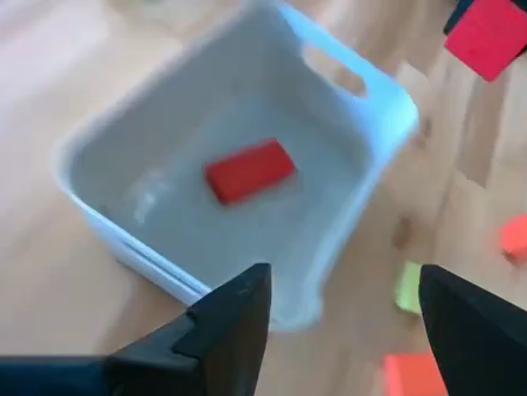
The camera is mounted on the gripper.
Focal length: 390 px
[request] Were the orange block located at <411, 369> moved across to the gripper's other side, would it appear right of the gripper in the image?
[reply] no
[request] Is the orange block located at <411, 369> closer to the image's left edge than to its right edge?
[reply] no
